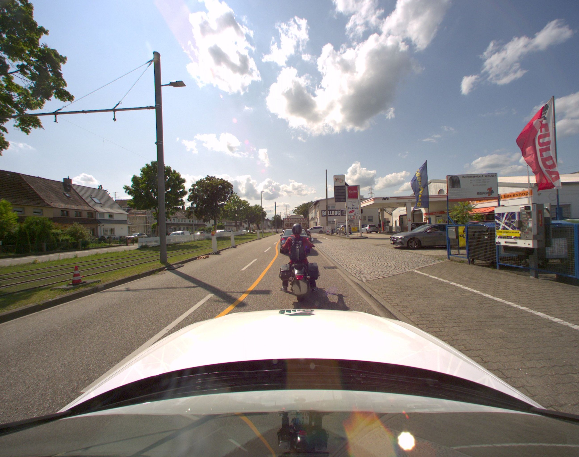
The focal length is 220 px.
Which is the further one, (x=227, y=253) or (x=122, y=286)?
(x=227, y=253)

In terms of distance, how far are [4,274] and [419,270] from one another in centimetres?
1677

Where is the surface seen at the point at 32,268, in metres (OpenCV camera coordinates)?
(-13.19, 2.04, 10.93)

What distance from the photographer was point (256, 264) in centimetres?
931

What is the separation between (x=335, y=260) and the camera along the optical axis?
31.9 feet

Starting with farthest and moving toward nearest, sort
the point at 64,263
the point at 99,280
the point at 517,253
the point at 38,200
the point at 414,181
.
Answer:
the point at 38,200 > the point at 414,181 > the point at 64,263 > the point at 99,280 > the point at 517,253

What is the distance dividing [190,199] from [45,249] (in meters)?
21.5

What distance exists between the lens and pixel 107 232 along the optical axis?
1515 inches

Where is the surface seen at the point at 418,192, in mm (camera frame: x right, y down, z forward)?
(9419, -2624, 16368)

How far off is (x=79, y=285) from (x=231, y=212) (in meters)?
49.6

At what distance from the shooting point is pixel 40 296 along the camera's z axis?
5.32 m

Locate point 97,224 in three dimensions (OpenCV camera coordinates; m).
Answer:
(-32.93, -0.45, 36.32)

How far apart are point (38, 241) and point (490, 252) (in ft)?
121

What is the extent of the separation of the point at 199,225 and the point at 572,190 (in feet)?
262

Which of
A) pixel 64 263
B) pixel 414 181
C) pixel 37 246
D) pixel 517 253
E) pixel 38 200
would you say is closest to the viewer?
pixel 517 253

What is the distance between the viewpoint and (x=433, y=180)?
34.7 metres

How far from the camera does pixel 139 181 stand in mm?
23940

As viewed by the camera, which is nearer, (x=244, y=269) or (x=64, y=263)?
(x=244, y=269)

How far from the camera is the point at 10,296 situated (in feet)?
18.6

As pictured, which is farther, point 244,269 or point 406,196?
point 406,196

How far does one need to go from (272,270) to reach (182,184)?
23938mm

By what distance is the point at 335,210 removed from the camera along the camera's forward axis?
49.7 metres

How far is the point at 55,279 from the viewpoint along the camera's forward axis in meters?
7.95
